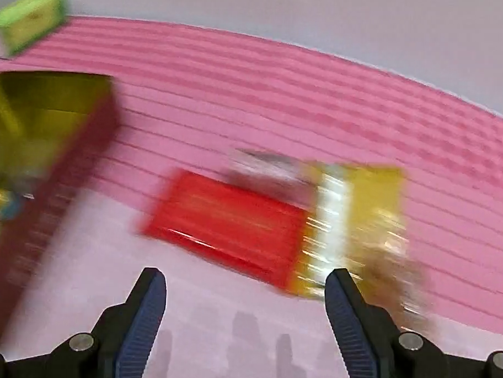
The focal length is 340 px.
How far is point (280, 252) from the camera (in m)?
0.201
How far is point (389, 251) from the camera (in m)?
0.184
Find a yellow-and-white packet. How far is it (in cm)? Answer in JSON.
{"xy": [357, 221], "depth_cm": 20.4}
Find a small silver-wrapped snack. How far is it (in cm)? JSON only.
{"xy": [268, 163], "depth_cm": 22.2}
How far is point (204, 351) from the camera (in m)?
0.170
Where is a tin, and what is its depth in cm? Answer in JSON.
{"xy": [48, 216], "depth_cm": 19.4}
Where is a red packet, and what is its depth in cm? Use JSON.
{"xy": [230, 224], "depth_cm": 21.2}
